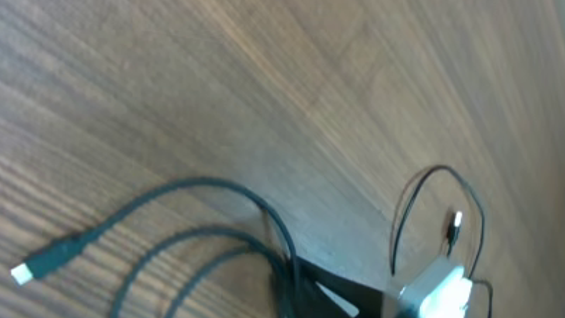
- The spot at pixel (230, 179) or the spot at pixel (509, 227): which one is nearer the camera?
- the spot at pixel (230, 179)
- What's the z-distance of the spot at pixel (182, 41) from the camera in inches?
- 10.1 in
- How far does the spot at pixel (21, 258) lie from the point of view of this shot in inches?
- 8.6 in
